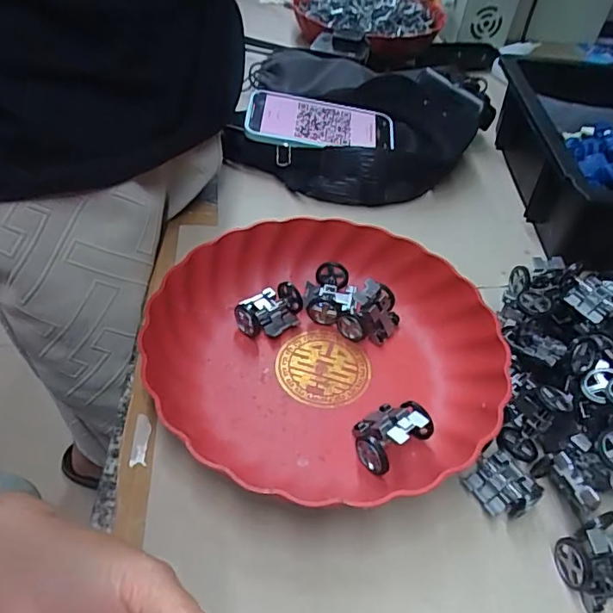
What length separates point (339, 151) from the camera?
0.556 m

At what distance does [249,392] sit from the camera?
0.381 metres

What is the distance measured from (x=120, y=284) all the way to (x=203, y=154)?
13.8 centimetres

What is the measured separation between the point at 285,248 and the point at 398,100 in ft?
1.055

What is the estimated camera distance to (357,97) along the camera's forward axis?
69.2cm

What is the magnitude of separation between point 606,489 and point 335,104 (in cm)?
47.5

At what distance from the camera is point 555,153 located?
456 mm

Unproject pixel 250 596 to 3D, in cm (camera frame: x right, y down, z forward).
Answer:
(-3.1, 16.1, 29.3)

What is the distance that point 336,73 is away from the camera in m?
0.668

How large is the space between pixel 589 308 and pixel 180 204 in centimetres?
35.9

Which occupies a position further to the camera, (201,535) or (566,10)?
(566,10)

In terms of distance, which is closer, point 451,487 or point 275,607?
point 275,607

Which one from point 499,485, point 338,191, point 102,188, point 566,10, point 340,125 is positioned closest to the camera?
point 499,485

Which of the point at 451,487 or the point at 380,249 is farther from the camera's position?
the point at 380,249

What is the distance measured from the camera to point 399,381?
0.401m

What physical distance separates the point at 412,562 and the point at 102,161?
327 mm

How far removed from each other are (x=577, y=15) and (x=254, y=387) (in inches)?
35.62

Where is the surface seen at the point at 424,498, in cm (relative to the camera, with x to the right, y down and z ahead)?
(7.6, 12.4, 34.0)

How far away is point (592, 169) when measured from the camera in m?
0.584

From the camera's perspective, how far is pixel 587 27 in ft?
3.043

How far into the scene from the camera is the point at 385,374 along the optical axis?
1.331 feet

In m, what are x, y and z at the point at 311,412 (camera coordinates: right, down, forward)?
(0.003, 0.076, 0.376)

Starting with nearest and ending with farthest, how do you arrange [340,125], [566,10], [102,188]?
[102,188], [340,125], [566,10]
